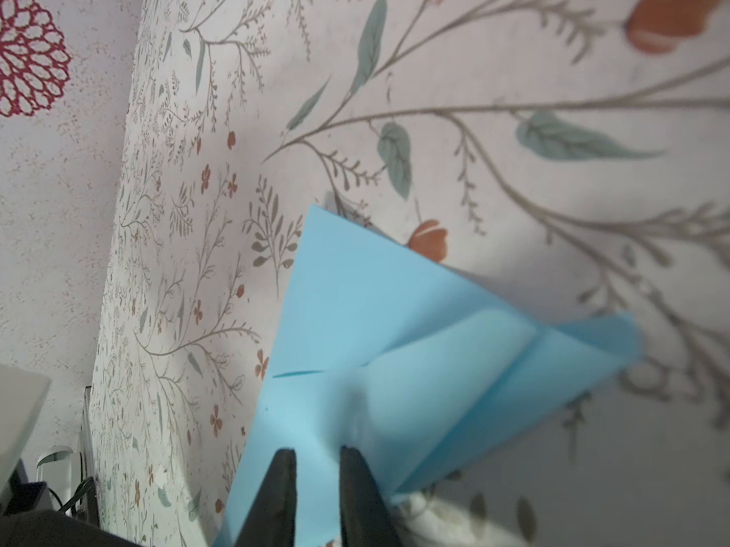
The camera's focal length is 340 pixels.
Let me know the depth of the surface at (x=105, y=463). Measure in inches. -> 14.6 in.
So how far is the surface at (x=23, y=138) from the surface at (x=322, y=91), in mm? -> 594 mm.
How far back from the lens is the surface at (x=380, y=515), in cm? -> 7.0 cm.
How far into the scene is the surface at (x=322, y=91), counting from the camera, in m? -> 0.126 m.
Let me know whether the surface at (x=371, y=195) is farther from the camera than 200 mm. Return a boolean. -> False
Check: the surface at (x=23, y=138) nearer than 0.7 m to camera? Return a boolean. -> True
